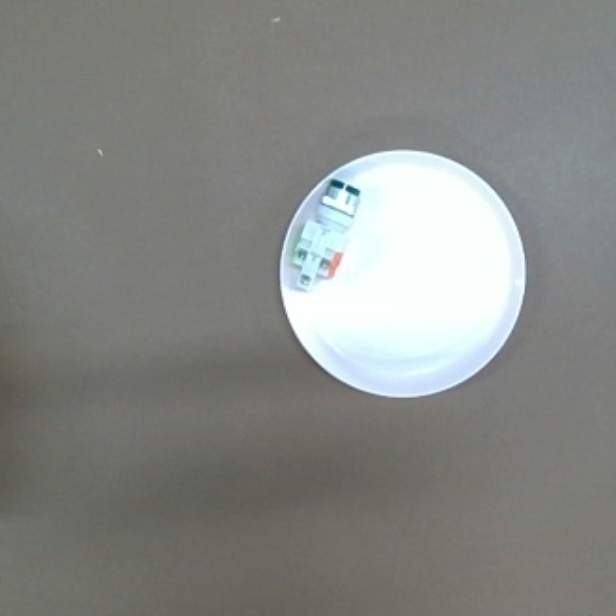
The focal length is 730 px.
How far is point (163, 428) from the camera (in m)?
0.585
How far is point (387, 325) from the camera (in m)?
0.566
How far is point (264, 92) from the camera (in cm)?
54.3
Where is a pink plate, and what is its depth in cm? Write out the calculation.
Pixel: (428, 303)
Opposite edges: (280, 273), (525, 273)
Size in pixels = 525 - 280 = 245 px
Real size ~ 18.4 cm
Distance from the camera = focal length * real size / size in pixels = 730 * 18.4 / 245 = 54.8 cm
